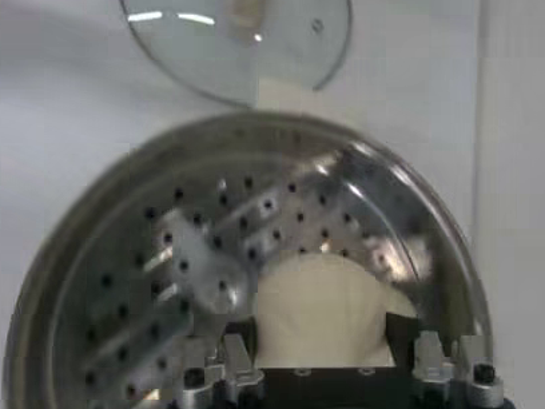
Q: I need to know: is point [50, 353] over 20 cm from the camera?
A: Yes
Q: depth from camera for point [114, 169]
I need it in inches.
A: About 9.9 in
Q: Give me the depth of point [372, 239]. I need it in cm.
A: About 35.4 cm
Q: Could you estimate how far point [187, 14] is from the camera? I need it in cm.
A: About 51.5 cm
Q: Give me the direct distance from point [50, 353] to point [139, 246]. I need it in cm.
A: About 8.5 cm
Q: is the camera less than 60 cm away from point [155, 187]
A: Yes
